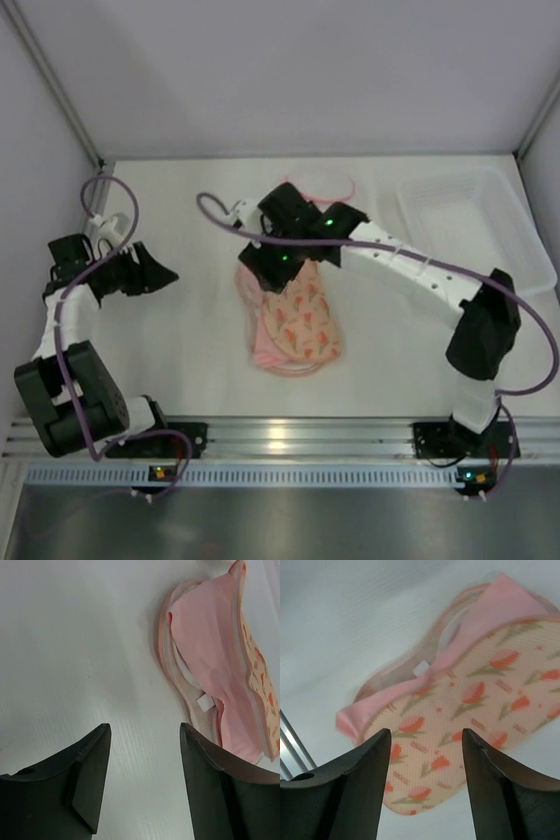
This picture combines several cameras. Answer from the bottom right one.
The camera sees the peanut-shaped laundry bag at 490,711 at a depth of 25.7 centimetres.
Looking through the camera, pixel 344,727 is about 29.3 centimetres away.
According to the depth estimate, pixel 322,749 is 35.1 centimetres from the camera.
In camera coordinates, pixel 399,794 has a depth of 28.6 centimetres.
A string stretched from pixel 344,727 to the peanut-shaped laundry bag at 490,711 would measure 18.1 centimetres.
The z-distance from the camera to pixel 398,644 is 30.5 centimetres.
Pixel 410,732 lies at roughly 26.2 centimetres from the camera.
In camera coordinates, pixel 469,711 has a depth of 25.5 centimetres.
